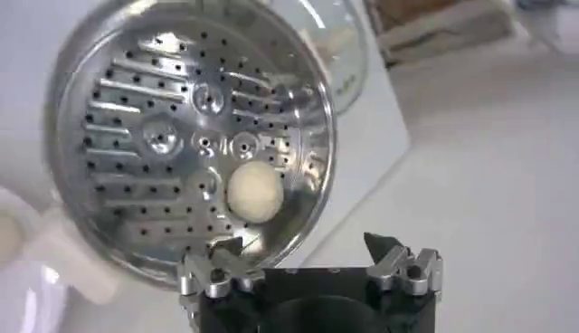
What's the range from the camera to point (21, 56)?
36.5 centimeters
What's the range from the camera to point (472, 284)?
42.1 centimeters
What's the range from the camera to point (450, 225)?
53.9 centimeters
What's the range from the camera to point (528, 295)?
37.4 centimeters
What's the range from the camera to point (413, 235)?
56.0 centimeters
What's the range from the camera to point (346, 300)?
10.9 centimeters
